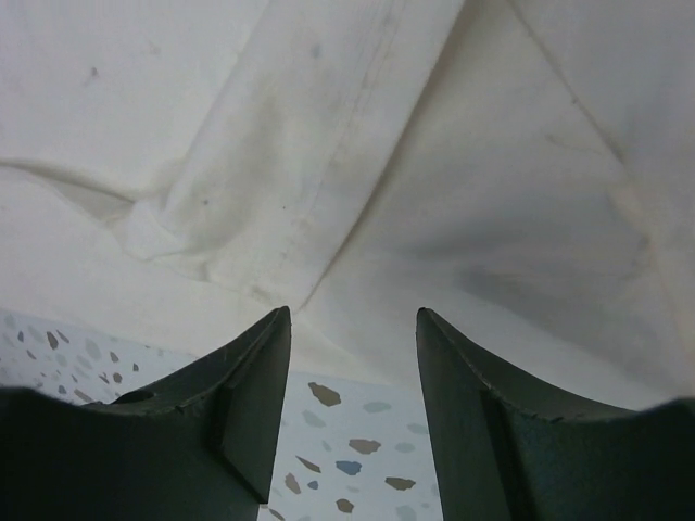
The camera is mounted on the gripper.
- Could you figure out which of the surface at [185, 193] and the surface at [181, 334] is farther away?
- The surface at [181, 334].
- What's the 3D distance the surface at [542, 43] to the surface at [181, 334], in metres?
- Approx. 0.237 meters.
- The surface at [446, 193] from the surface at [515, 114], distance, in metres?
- Approx. 0.034 meters.
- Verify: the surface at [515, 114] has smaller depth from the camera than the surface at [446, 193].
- Yes.
